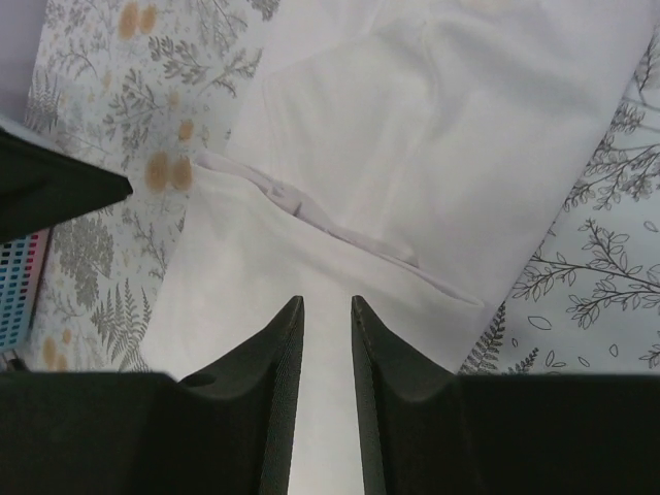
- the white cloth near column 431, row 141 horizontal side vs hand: right
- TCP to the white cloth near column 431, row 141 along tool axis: 4 in
